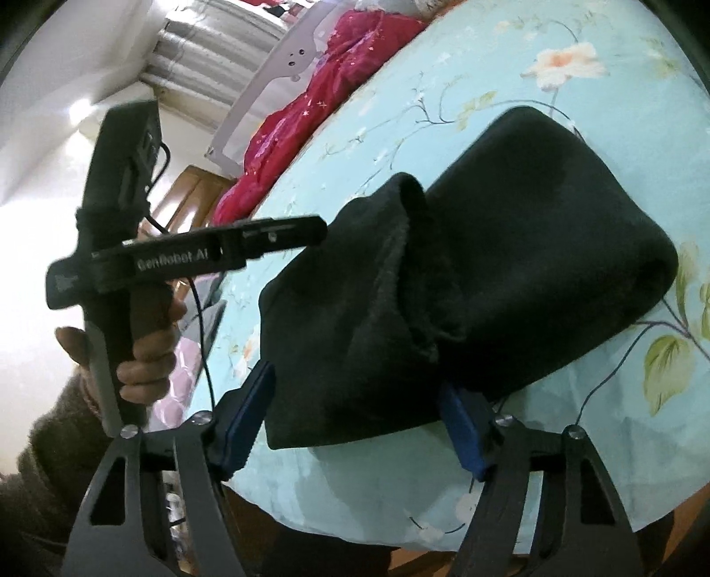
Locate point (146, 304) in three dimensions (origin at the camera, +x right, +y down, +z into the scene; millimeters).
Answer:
(-125, 7, 132)

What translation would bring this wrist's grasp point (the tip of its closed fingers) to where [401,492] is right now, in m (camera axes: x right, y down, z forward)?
(0.030, 0.087, 0.007)

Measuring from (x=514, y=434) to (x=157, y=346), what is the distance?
0.611ft

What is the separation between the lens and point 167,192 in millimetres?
1494

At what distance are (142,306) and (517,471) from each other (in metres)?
0.192

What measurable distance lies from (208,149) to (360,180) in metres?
1.917

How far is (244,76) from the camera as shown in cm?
169.3

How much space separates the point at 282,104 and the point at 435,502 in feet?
6.371

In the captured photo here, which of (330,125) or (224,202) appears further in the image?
(224,202)

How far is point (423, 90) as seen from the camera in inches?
13.51

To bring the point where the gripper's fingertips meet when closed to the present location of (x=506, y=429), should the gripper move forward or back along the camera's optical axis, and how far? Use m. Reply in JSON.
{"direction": "back", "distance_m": 0.063}

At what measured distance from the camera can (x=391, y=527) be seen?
12.6 cm

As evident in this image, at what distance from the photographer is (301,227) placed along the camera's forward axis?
146mm

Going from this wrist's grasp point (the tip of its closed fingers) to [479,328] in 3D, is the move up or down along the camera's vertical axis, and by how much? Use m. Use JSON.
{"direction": "up", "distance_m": 0.022}

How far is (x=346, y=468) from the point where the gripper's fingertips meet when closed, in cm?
10.7

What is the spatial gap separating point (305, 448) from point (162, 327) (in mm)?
166

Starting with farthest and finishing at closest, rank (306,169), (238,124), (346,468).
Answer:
(238,124)
(306,169)
(346,468)

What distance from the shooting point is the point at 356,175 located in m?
0.386

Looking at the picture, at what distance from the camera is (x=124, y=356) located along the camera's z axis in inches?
5.02

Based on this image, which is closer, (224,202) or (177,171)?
(224,202)

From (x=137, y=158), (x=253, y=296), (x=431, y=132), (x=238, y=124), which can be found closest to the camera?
(x=137, y=158)

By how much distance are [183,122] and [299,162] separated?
7.045 ft

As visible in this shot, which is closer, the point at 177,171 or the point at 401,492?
the point at 401,492

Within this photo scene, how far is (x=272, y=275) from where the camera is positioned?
509mm

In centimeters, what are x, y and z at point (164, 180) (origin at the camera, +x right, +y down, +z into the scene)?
(-137.3, -82.9, 154.2)

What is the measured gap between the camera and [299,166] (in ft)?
2.509

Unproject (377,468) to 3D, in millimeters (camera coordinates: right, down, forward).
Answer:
(17, 119, 158)
